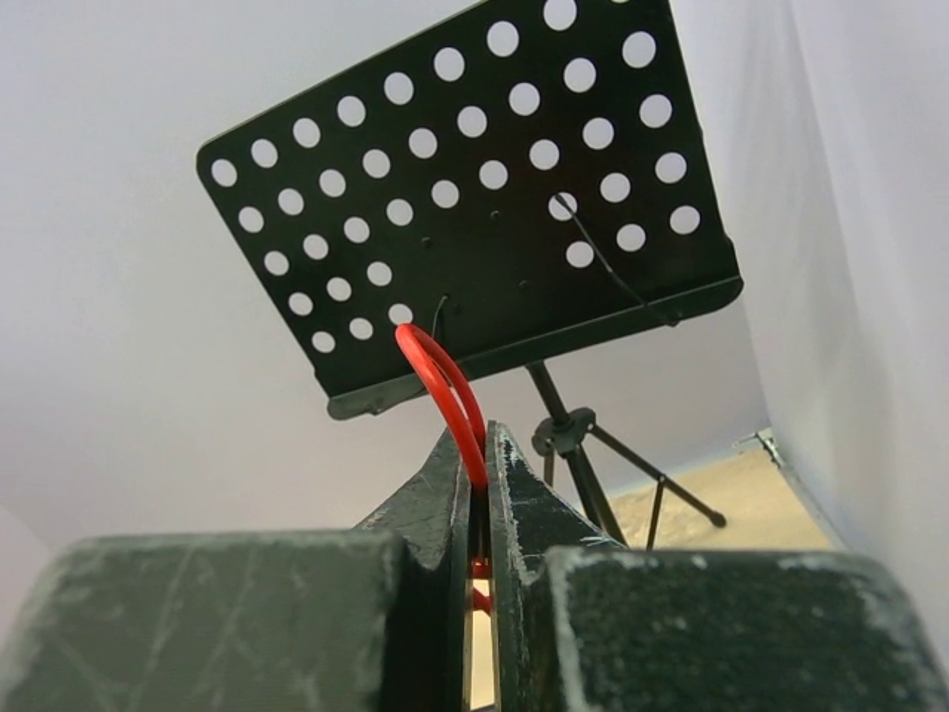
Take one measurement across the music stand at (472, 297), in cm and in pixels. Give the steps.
Real span ≈ 39.1 cm
Endpoints: (300, 343), (723, 232)
Span in the image = sqrt((723 - 300)^2 + (343 - 232)^2) = 437 px
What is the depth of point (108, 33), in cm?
63.2
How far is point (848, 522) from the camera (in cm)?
70.6
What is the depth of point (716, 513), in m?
0.79
